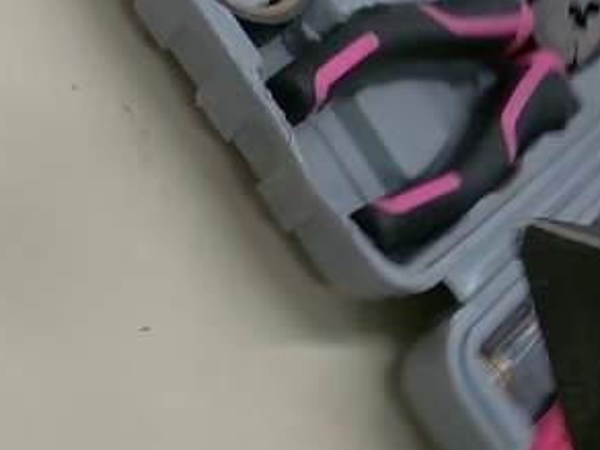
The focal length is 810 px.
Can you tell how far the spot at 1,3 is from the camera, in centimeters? About 18.3 cm.
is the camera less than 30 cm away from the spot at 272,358 Yes.
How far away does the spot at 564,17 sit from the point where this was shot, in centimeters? About 27.6 cm.
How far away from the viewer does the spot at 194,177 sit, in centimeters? About 19.0 cm.
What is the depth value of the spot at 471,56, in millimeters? About 245 mm.
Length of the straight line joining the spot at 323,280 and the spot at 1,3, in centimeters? About 9.9 cm.
